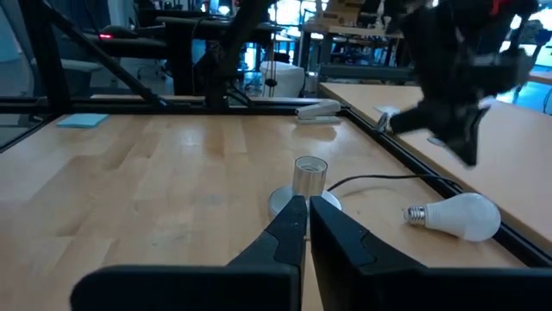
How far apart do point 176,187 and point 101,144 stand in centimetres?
22.5

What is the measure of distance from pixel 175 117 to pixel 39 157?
11.20 inches

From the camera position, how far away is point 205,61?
0.686 m

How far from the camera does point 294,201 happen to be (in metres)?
0.101

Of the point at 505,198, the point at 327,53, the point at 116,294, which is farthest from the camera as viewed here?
the point at 327,53

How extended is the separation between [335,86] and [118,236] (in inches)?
39.88

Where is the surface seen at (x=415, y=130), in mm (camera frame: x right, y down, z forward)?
(156, -29, 320)

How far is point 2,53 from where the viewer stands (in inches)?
141.34

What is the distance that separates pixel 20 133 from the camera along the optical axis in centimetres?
53.9

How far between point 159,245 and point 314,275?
174 mm

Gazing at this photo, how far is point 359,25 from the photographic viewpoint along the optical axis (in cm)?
226.8

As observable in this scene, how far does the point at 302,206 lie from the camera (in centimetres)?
9.5

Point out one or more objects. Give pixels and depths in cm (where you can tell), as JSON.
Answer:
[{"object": "black cord", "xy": [375, 176]}, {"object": "socket", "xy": [308, 184], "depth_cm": 34.4}]

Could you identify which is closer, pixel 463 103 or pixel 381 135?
pixel 463 103

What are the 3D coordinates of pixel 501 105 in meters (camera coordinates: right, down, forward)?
(0.846, -0.191, 1.053)

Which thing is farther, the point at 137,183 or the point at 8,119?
the point at 8,119

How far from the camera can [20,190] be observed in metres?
0.384

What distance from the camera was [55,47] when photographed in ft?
1.974
